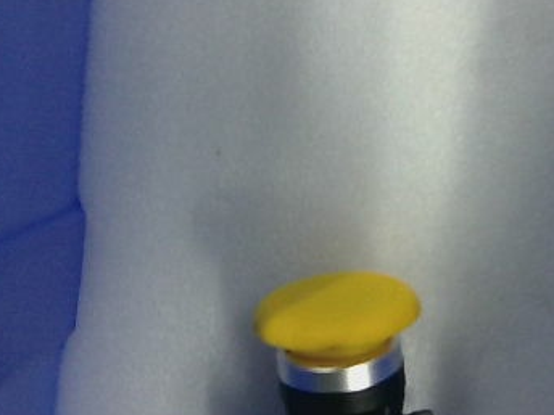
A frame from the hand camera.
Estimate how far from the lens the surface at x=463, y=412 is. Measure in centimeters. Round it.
Around 20 centimeters.
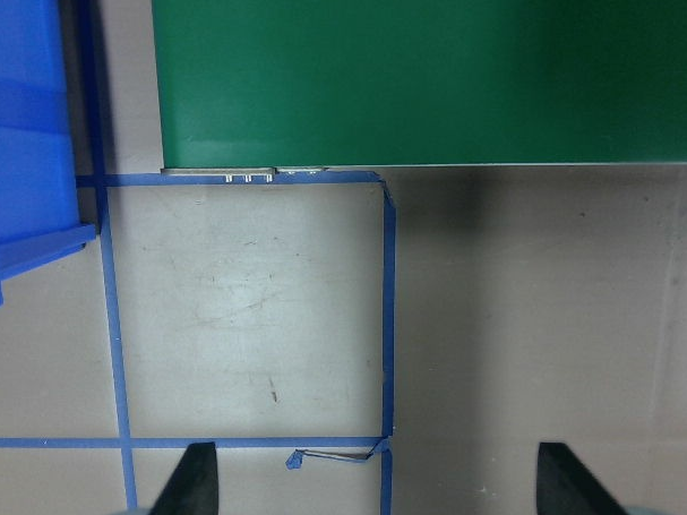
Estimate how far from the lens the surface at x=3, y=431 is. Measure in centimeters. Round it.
Around 48 centimeters.
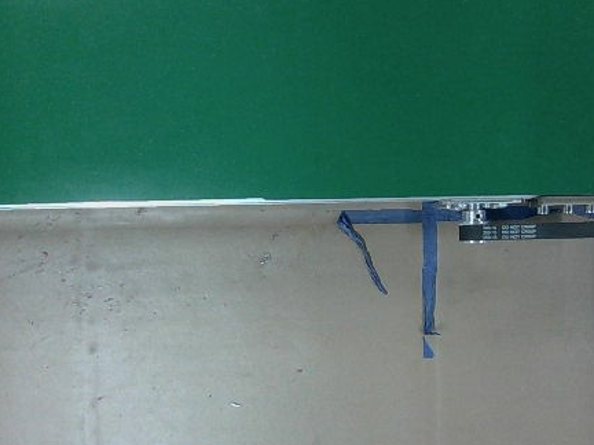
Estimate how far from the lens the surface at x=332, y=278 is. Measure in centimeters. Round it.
Around 46 centimeters.
